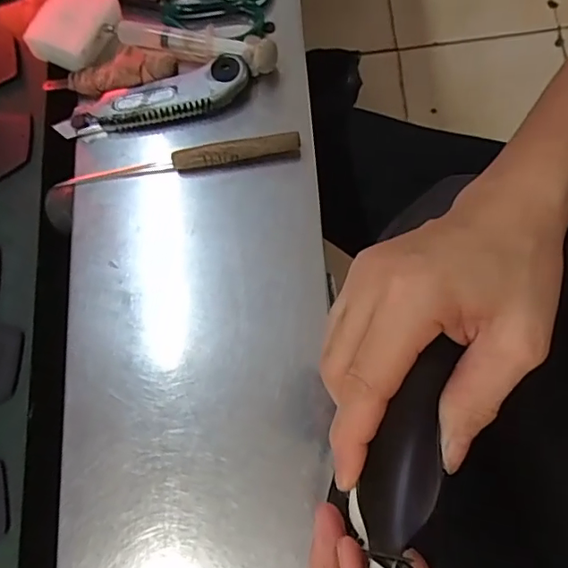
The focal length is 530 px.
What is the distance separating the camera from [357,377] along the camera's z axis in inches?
8.61

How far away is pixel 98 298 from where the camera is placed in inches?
15.88

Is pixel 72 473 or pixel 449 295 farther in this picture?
pixel 72 473

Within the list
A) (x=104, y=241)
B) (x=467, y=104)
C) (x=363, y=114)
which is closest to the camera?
(x=104, y=241)

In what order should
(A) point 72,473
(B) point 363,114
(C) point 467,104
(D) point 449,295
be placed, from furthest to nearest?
(C) point 467,104, (B) point 363,114, (A) point 72,473, (D) point 449,295

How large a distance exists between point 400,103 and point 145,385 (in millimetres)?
1172

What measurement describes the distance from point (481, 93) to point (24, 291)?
49.95 inches

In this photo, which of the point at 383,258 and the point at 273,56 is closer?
the point at 383,258

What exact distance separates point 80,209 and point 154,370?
0.473 feet

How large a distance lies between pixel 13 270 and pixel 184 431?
0.204 meters

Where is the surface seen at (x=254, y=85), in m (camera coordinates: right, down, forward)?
(-0.025, -0.168, 0.446)

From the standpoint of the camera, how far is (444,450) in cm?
22.7

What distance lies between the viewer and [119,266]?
1.328 feet

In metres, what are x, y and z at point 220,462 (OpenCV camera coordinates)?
(-0.043, 0.121, 0.363)

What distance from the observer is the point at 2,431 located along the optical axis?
1.313 ft

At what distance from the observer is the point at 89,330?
396 mm

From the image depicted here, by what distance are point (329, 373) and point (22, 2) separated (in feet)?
1.684

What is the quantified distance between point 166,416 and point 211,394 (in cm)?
3.6

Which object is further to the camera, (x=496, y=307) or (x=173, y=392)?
(x=173, y=392)

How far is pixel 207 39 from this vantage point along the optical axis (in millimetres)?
434

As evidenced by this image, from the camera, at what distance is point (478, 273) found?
21.3cm

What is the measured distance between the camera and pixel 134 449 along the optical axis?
372 mm

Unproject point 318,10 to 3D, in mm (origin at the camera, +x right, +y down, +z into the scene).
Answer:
(93, -734, 1411)
